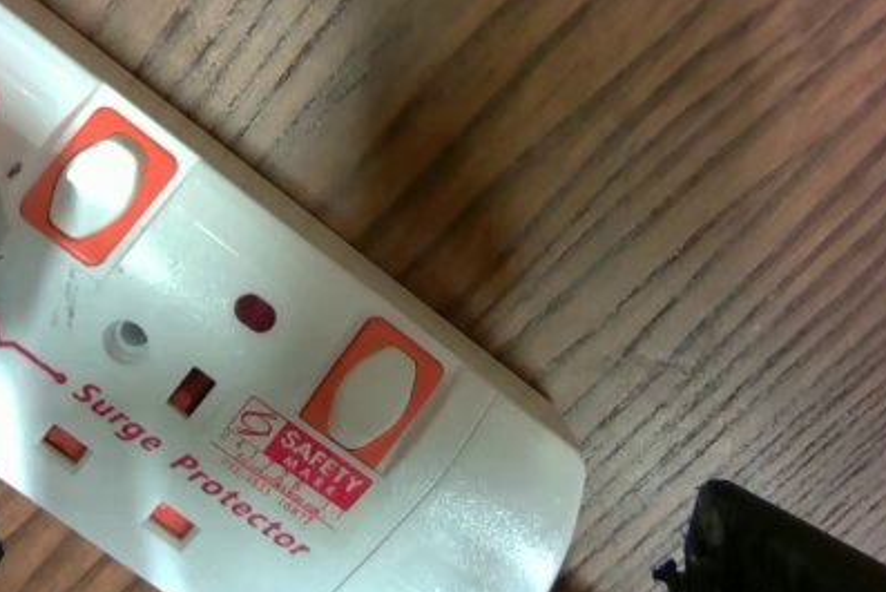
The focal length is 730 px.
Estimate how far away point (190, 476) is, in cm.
12.1
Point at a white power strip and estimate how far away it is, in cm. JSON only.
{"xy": [219, 396], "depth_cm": 11.7}
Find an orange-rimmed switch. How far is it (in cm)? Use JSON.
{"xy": [378, 387], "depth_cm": 11.8}
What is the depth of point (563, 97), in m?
0.127
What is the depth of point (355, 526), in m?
0.120
